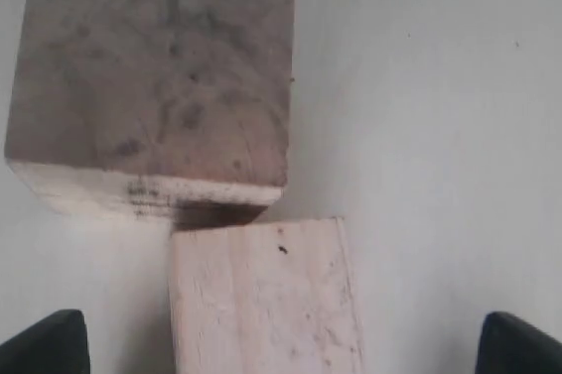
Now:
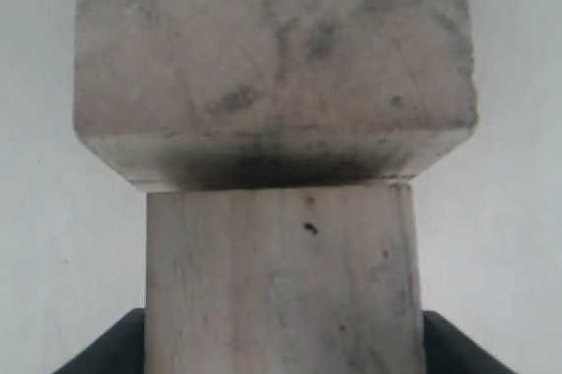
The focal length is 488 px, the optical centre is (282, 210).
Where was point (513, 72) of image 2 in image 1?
[348, 141]
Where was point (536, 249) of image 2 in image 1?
[353, 270]
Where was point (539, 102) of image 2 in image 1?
[364, 164]
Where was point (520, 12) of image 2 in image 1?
[356, 97]
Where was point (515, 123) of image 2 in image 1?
[346, 178]
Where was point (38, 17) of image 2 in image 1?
out of view
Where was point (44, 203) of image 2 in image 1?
out of view
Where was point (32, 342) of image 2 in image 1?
out of view
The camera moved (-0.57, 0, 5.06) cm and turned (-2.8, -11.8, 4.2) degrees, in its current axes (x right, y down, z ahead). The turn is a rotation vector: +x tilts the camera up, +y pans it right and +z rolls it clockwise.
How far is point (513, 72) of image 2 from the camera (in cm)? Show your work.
Same point in image 1: (348, 141)
Lens distortion: small
With the camera's turn undone = (348, 141) rotated by (2.8, 11.8, -4.2) degrees = (449, 104)
Disparity in x = 449 - 513 = -64 px
Pixels from centre = 449 - 282 = 167 px
Depth = (focal length * move right - pixels from centre * move ahead) / disparity = (488 * (-0.57) - 167 * 5.06) / (-64) = (-278.16 - 845.02) / (-64) = -1123.18 / (-64) = 17.5 cm
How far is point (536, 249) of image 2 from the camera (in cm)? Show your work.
Same point in image 1: (353, 270)
Lens distortion: small
With the camera's turn undone = (353, 270) rotated by (2.8, 11.8, -4.2) degrees = (463, 239)
Disparity in x = 463 - 536 = -73 px
Pixels from centre = 463 - 282 = 181 px
Depth = (focal length * move right - pixels from centre * move ahead) / disparity = (488 * (-0.57) - 181 * 5.06) / (-73) = (-278.16 - 915.86) / (-73) = -1194.02 / (-73) = 16.4 cm
